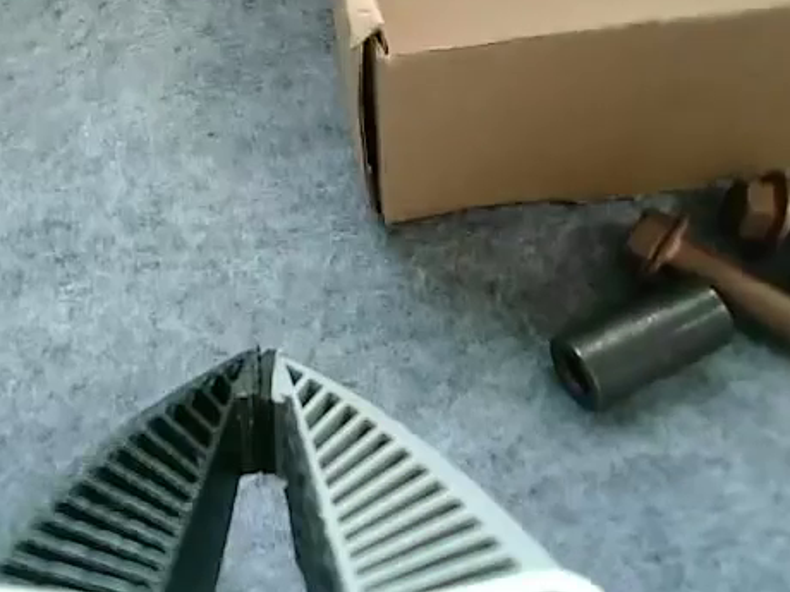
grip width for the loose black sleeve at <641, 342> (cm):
1.7
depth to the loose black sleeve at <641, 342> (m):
0.161
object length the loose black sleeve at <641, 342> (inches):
1.4
